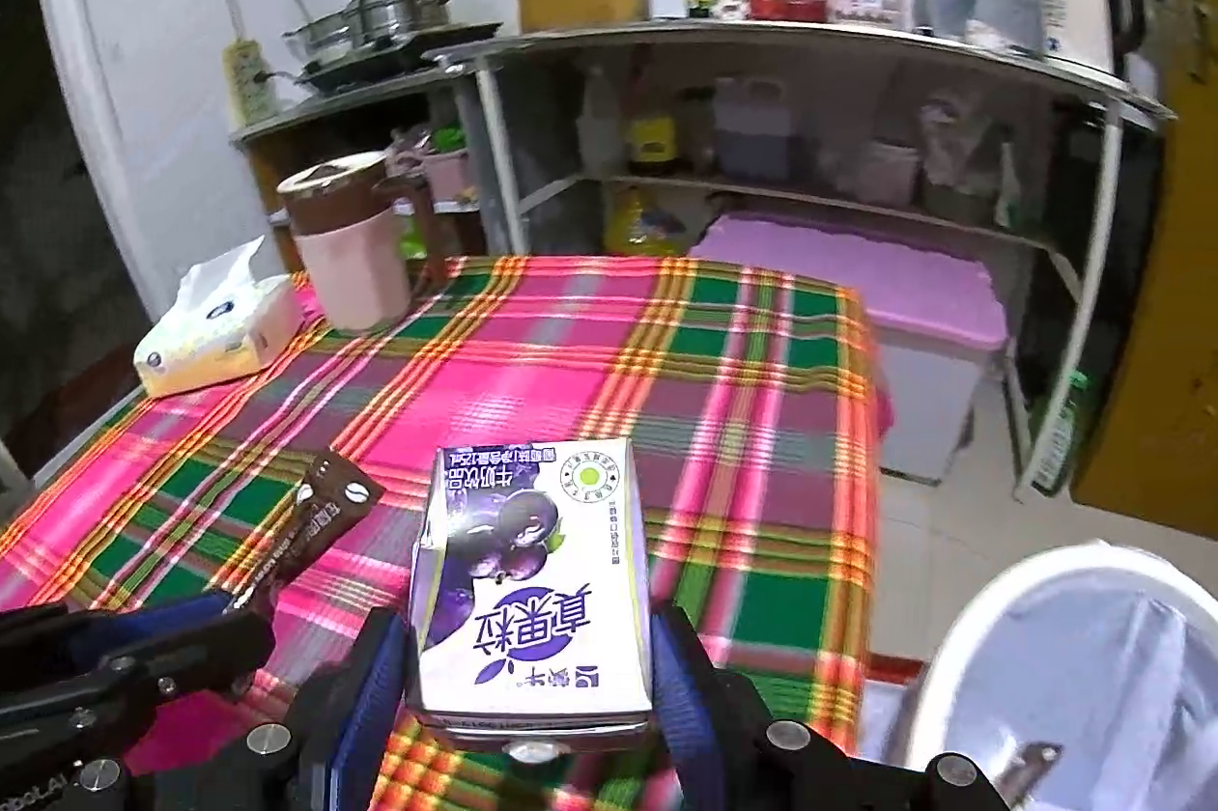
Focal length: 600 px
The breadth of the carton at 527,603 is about 5.2 centimeters.
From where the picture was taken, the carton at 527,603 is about 12.5 centimeters away.
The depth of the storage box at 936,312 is 69.4 centimeters.
